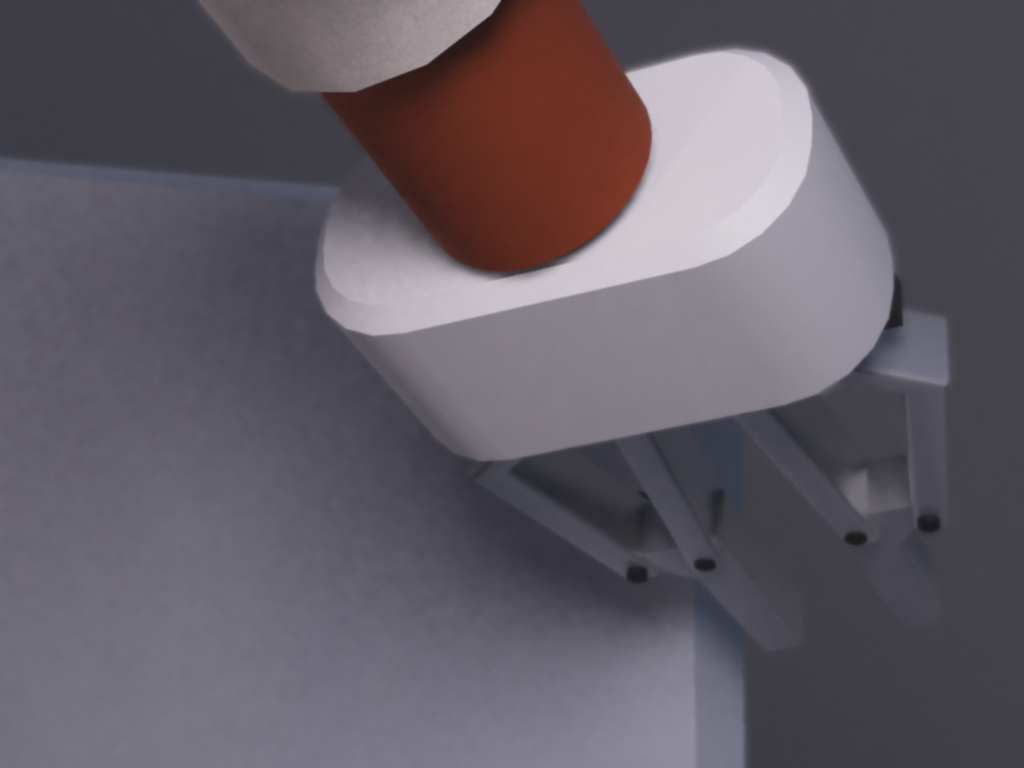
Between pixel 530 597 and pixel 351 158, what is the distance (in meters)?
2.61

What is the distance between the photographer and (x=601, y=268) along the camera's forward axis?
401 mm

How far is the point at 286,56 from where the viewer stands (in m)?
0.36

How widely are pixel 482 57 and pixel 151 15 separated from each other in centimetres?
304.7

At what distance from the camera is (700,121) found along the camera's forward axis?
0.41 m

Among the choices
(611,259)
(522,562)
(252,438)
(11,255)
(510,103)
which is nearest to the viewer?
(510,103)

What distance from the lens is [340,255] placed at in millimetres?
428

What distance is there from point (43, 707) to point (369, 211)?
0.32 metres

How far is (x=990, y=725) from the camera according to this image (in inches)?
106.53

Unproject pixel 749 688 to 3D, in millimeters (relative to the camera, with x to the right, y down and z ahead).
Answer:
(281, 361, 2909)

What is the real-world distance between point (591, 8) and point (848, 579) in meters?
0.72

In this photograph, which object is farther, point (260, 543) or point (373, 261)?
point (260, 543)

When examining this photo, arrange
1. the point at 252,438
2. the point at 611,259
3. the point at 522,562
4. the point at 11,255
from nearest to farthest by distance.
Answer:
the point at 611,259 → the point at 522,562 → the point at 252,438 → the point at 11,255

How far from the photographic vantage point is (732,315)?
406mm

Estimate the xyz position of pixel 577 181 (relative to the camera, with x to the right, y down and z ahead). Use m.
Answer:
(0.010, -0.032, 0.391)

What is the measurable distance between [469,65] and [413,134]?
1.6 cm

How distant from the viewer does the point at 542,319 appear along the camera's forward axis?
1.346 feet

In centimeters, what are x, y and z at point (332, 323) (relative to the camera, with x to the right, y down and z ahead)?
(-4.4, -1.5, 60.2)

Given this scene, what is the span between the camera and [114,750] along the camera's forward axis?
0.69 metres

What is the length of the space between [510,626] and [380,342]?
17.8 centimetres

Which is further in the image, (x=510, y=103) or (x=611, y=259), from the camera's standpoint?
(x=611, y=259)

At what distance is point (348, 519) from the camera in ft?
2.01

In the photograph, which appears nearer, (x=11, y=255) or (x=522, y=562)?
(x=522, y=562)
